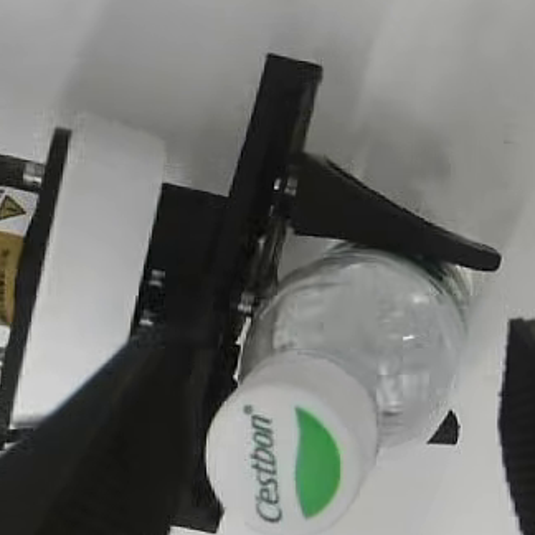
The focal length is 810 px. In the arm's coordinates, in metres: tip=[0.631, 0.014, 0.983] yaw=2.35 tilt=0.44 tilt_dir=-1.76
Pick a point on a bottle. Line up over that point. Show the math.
Bottle: at (375, 326)
Where the gripper would land: (442, 270)
Offset right in the image ~ -0.013 m
Offset up in the image ~ -0.009 m
Image right, in the arm's axes = (cos(yaw), sin(yaw)) = (cos(2.35), sin(2.35)) = (-0.703, 0.711)
Image up, in the arm's axes = (-sin(yaw), cos(yaw)) = (-0.711, -0.703)
Move = offset right * image right + offset up * image up = -0.013 * (-0.703, 0.711) + (-0.009) * (-0.711, -0.703) = (0.016, -0.003) m
Target = tip + move = (0.631, 0.014) + (0.016, -0.003) = (0.647, 0.011) m
Distance to move = sqrt(0.016**2 + (-0.003)**2) = 0.016 m
Already lined up (within 0.02 m)? 0.016 < 0.02, so yes
